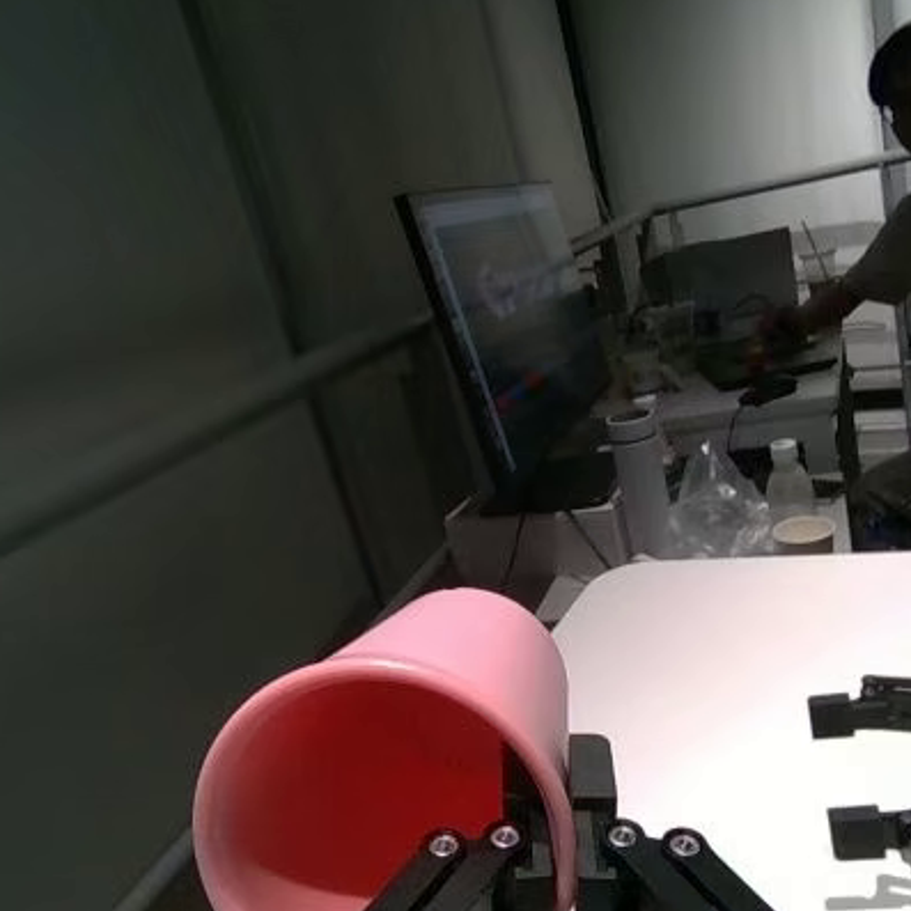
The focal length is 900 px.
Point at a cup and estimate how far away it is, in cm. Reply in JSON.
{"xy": [804, 533], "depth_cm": 110.0}
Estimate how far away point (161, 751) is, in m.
1.067
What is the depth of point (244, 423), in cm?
96.6
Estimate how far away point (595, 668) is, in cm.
72.0
